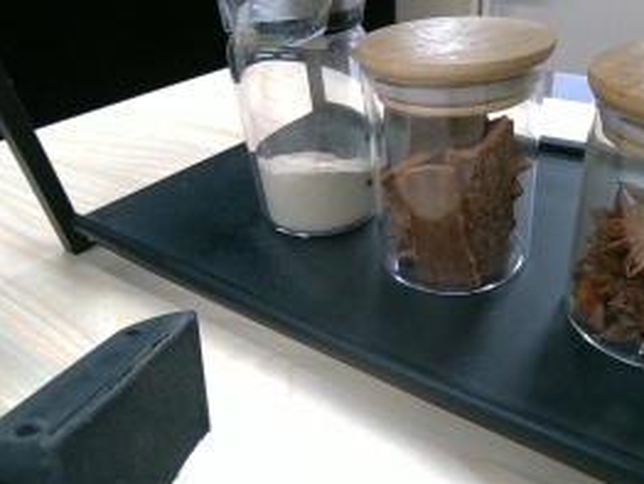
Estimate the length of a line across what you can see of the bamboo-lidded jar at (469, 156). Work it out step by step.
Real size ≈ 5.8 cm
Edges: (374, 156), (534, 156)
Size in pixels = 534 − 374 = 160 px
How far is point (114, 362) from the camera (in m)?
0.07
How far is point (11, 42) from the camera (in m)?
0.75
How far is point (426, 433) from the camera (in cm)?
17.2
